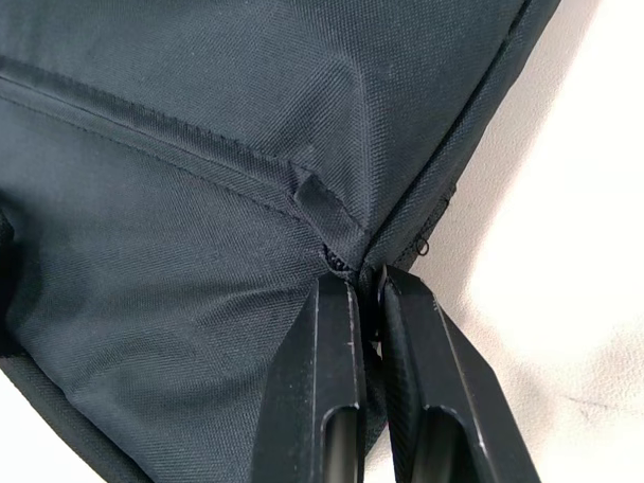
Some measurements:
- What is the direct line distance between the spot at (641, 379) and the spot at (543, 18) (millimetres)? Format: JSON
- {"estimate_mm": 94}
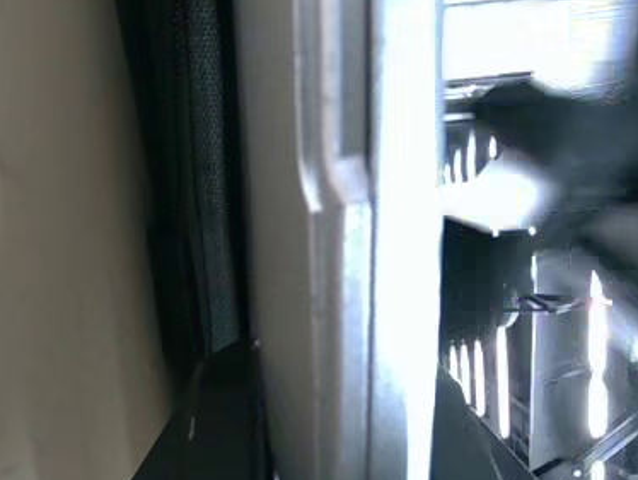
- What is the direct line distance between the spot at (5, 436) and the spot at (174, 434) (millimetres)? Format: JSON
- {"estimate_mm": 32}
